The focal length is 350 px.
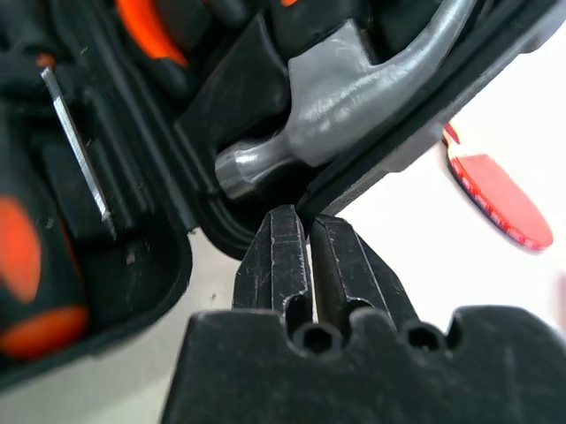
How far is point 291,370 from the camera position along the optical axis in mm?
52

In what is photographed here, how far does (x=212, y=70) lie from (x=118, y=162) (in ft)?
0.17

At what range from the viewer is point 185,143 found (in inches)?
5.50

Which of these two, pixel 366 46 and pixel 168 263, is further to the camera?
pixel 168 263

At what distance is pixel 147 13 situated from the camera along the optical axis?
14.9 centimetres

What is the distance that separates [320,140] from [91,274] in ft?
0.29

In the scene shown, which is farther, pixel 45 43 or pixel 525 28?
pixel 45 43

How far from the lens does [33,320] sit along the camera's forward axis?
0.10m

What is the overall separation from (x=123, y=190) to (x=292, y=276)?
9.3 centimetres

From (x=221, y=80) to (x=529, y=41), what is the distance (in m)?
0.10

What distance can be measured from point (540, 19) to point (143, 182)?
5.17 inches

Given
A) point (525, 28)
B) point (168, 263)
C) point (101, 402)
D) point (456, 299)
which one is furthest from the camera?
point (456, 299)

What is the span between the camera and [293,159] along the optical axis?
118mm

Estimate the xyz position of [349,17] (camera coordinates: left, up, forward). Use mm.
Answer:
(-21, 57, 103)

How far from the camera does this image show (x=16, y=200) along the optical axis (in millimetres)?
111

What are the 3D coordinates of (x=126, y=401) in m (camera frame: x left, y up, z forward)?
(0.048, -0.060, 0.108)

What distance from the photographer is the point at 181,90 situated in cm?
14.3

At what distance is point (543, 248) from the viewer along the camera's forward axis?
28.7 cm

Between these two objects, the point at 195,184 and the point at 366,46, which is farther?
the point at 195,184

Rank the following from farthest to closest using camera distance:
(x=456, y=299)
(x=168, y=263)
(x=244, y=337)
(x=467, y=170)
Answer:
(x=467, y=170), (x=456, y=299), (x=168, y=263), (x=244, y=337)

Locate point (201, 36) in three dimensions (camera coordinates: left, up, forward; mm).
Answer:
(31, 69, 138)

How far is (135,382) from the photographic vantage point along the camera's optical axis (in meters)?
0.11

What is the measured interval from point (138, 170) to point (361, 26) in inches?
3.78
